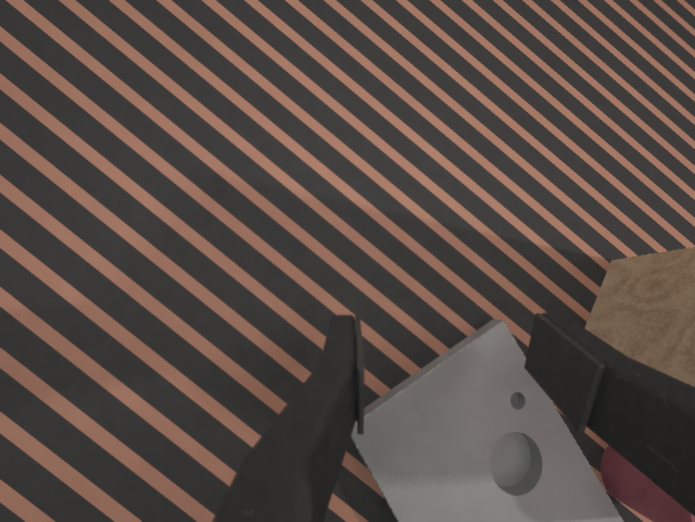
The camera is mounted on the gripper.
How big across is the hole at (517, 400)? 0.8 cm
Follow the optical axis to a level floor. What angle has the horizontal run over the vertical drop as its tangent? 13°
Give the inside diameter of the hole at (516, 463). 2.6 cm
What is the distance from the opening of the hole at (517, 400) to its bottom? 0.4 cm
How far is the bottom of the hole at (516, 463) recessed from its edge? 0.7 cm
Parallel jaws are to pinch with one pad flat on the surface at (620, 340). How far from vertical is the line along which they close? 90°
